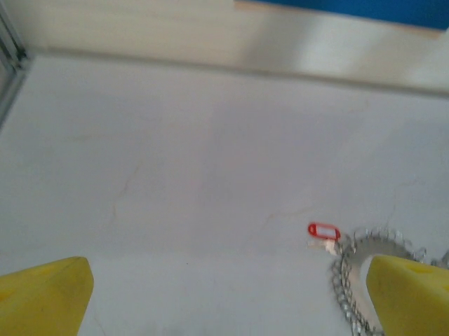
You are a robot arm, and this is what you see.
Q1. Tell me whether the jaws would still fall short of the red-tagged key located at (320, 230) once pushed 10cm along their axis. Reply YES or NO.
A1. YES.

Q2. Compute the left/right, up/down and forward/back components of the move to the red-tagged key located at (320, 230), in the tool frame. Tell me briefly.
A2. Move 5.4in to the right, 7.4in down and 10.2in forward.

